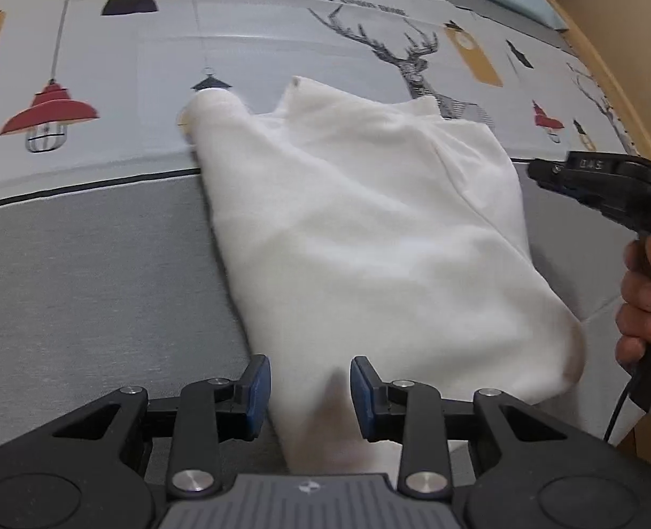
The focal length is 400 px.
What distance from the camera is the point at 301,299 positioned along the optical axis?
195mm

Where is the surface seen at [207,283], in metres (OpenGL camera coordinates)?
(-0.071, -0.011, -0.234)

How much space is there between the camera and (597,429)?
33.0 cm

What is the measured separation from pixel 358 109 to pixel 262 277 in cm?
13.7

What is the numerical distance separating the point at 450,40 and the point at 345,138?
0.37m

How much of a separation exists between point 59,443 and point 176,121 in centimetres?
25.7

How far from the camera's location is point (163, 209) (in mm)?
240

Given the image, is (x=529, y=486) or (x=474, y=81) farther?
(x=474, y=81)

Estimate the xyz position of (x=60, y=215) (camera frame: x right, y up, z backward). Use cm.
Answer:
(-16.5, 3.2, -20.9)

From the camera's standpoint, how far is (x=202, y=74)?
0.974ft

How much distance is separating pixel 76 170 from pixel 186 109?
0.314 feet

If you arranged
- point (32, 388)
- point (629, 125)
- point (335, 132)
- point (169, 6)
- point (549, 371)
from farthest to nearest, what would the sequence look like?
point (629, 125) → point (169, 6) → point (335, 132) → point (549, 371) → point (32, 388)

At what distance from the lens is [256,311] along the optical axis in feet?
0.64

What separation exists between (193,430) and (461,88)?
48.1 cm

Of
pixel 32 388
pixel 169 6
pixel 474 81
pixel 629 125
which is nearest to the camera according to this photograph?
pixel 32 388

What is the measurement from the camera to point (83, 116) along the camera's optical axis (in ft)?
0.79

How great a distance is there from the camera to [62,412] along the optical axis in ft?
0.56

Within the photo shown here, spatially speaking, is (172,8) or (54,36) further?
(172,8)

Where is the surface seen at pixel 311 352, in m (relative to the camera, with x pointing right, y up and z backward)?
(-0.006, -0.042, -0.187)

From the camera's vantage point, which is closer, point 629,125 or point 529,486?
point 529,486

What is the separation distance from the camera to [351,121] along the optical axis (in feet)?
0.83

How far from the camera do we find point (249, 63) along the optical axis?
32.1 centimetres

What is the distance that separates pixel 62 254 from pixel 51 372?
7.0 cm
